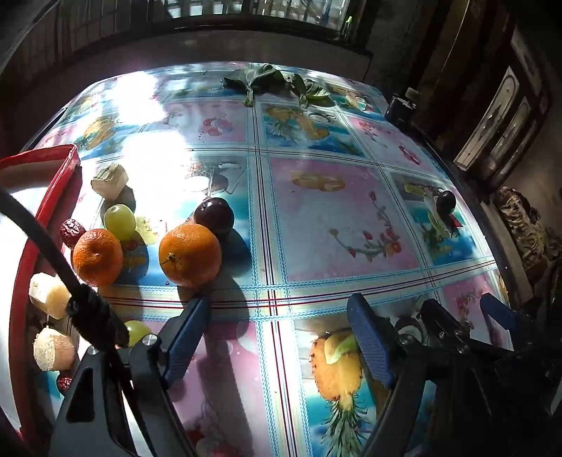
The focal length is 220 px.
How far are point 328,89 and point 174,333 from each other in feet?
1.562

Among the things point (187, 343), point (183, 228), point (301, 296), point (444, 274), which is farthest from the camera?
point (444, 274)

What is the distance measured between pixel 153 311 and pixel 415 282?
195mm

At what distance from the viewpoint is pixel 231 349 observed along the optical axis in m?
0.108

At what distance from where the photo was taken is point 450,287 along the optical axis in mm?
156

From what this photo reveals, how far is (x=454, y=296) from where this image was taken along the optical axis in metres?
0.151

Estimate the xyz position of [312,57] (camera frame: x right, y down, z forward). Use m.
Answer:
(0.192, -1.014, 0.899)

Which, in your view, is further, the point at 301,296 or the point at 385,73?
the point at 385,73

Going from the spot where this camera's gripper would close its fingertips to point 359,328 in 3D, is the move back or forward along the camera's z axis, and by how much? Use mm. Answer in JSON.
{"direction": "back", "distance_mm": 31}

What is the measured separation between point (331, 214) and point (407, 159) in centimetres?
20.6

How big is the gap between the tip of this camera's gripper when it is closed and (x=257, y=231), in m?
0.048

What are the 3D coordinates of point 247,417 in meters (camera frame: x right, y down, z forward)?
(-0.017, 0.098, 0.087)

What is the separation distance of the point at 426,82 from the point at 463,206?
115.8cm

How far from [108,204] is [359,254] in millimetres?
214

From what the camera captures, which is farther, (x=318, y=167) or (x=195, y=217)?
(x=318, y=167)

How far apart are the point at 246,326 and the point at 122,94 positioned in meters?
0.463

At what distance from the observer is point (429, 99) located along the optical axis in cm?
81.9

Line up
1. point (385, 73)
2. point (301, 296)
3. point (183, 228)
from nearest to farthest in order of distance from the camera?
point (183, 228) → point (301, 296) → point (385, 73)

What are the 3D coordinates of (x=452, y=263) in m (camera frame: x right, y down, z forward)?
(0.183, 0.027, 0.173)

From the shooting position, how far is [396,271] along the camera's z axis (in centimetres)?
15.6

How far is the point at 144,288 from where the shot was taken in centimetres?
11.6

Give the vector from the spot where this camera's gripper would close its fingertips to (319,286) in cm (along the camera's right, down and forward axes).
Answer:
(2.7, -0.3, 0.9)

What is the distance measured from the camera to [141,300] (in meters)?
0.111

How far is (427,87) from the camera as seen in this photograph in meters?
0.787

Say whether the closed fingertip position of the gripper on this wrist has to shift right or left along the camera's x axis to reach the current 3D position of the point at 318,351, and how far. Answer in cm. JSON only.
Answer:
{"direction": "right", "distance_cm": 2.4}

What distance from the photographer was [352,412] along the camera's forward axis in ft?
0.308

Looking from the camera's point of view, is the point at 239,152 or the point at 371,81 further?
the point at 371,81
